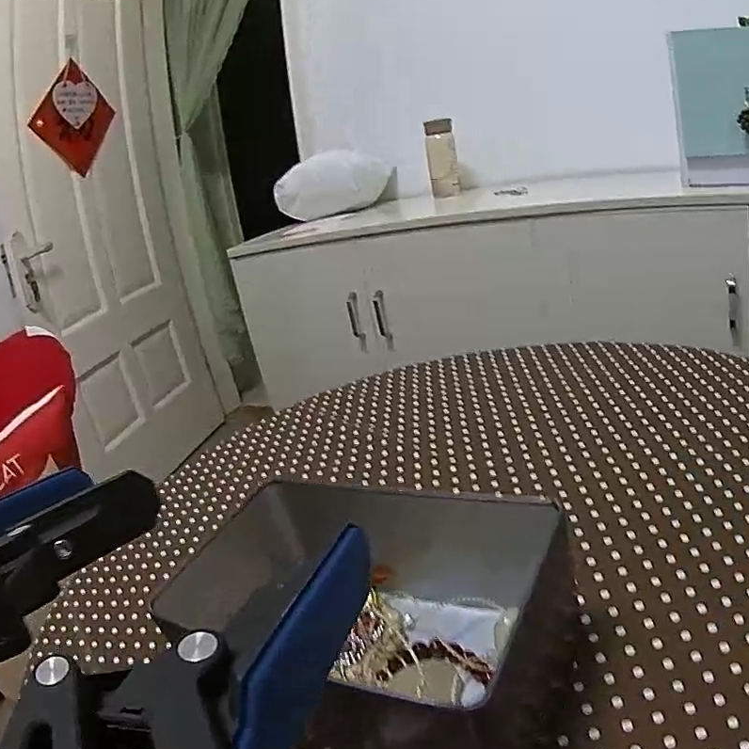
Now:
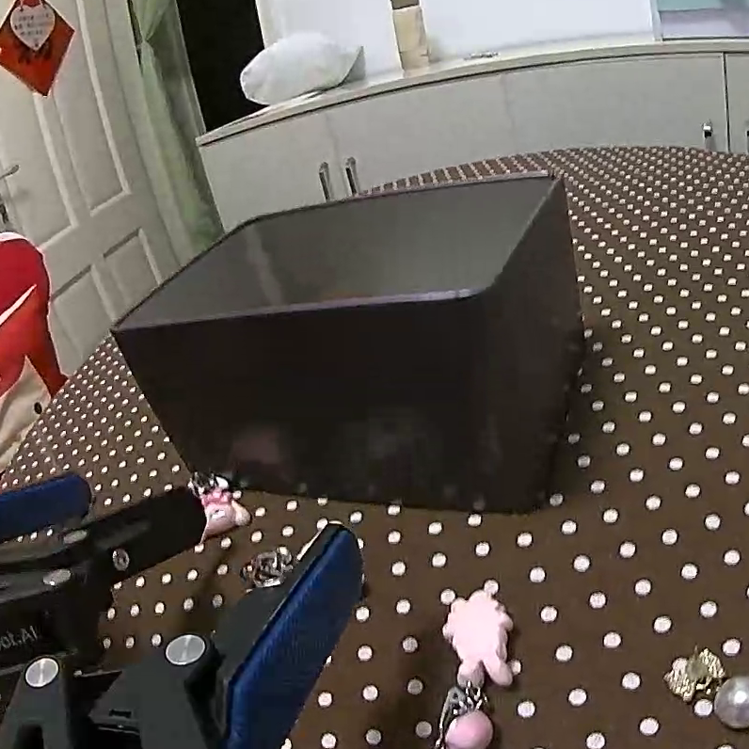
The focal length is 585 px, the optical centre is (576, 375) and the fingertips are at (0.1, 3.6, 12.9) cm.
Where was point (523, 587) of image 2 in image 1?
out of view
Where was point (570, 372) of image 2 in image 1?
[566, 665]
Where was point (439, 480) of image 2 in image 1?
out of view
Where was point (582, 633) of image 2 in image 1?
out of view
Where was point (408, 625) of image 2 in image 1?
out of view
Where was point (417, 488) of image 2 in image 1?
out of view
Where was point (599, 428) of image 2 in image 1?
[586, 733]
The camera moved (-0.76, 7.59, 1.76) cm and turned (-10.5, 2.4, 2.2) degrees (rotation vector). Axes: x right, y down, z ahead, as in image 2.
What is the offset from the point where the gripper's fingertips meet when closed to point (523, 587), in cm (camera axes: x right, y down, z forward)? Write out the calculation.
Match in image 1: out of view, so can't triangulate
Estimated depth ≈ 13.7 cm
Right of the camera ≈ -1.3 cm
Down from the camera ≈ 5.2 cm
Offset = (right, down, depth) - fingertips = (-1.3, 5.2, 13.7) - (0.1, 3.6, 12.9) = (-1.4, 1.6, 0.8) cm
Between the fingers? maybe
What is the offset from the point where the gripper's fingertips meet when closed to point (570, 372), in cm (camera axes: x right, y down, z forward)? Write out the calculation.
Match in image 1: (566, 665)
Lens distortion: too large to triangulate
Estimated depth ≈ 19.6 cm
Right of the camera = (x - centre x) · depth / focal length = (570 - 576) · 19.6 / 585 = -0.2 cm
Down from the camera = (y - centre y) · depth / focal length = (372 - 375) · 19.6 / 585 = -0.1 cm
Offset = (right, down, depth) - fingertips = (-0.2, -0.1, 19.6) - (0.1, 3.6, 12.9) = (-0.3, -3.7, 6.7) cm
Between the fingers? no
